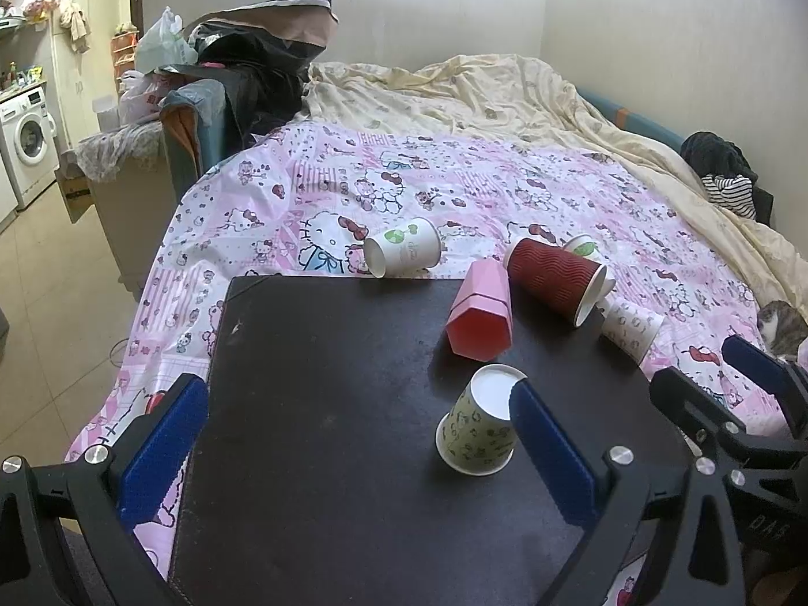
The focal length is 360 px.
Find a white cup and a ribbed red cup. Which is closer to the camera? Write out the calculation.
White cup: at (408, 246), depth ≈ 42.7 cm
Ribbed red cup: at (565, 279), depth ≈ 37.3 cm
Depths: 37.3 < 42.7
Answer: ribbed red cup
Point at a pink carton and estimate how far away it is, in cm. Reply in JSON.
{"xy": [478, 326], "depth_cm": 32.5}
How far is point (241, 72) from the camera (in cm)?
80.5
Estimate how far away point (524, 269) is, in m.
0.422
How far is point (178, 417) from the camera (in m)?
0.085
